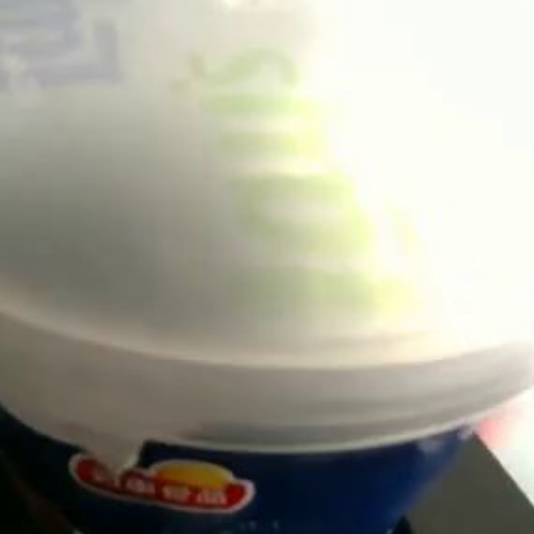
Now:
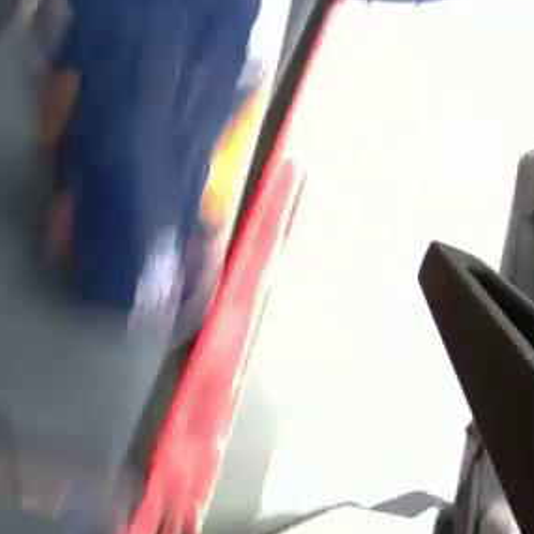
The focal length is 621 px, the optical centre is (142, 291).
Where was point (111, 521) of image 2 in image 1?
out of view
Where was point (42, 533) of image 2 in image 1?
out of view
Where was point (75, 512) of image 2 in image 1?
out of view
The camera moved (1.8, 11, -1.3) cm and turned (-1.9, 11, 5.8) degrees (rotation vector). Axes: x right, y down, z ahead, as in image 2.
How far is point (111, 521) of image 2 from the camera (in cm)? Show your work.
Same point in image 1: out of view, so can't triangulate
Estimated depth ~ 18.0 cm
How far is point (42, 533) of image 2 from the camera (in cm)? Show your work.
Same point in image 1: out of view, so can't triangulate
Estimated depth ~ 17.7 cm
